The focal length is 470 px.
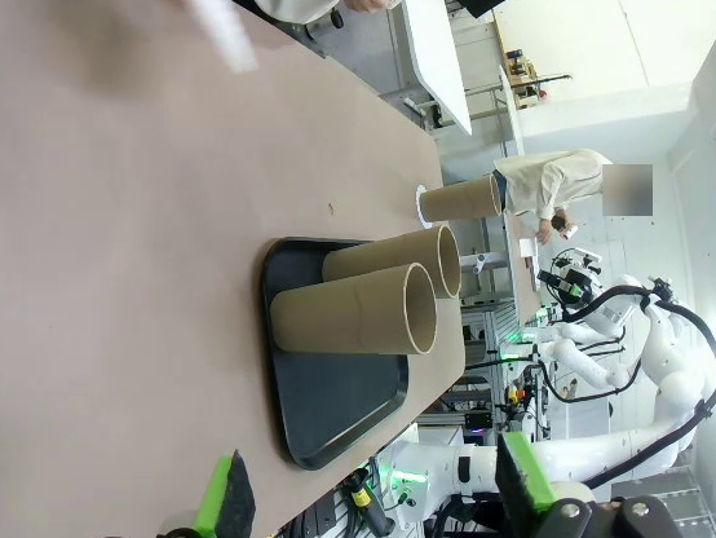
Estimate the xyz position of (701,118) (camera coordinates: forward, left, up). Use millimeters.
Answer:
(3516, -3302, 1489)

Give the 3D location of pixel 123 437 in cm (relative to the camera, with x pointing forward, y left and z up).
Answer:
(30.8, 17.8, -12.6)

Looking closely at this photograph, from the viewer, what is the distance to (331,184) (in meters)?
0.64

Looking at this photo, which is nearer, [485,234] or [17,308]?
[17,308]

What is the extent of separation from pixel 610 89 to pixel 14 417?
514.7cm

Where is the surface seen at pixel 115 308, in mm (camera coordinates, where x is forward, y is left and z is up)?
(322, 183, -29)

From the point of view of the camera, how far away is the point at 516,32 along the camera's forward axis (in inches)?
174.59

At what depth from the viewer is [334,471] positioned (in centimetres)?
54.8

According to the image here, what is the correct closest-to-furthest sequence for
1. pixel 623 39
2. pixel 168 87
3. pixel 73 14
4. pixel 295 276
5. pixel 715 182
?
pixel 73 14
pixel 168 87
pixel 295 276
pixel 715 182
pixel 623 39

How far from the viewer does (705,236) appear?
12.842 ft

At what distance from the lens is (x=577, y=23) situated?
4.16m

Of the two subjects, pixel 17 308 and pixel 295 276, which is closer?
pixel 17 308

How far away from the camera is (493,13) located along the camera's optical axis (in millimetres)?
4183

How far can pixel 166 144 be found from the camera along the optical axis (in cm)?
38.2

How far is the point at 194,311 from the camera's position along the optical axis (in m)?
0.39

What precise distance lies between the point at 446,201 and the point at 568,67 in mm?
4349

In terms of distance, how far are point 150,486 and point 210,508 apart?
279 mm

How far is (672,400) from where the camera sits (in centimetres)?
80.1

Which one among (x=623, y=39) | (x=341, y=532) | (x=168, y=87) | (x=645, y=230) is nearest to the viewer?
(x=168, y=87)

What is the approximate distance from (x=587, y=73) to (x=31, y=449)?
5.17m

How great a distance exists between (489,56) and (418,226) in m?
3.81

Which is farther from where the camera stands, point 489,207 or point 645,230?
point 645,230

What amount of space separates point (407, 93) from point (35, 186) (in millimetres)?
1353
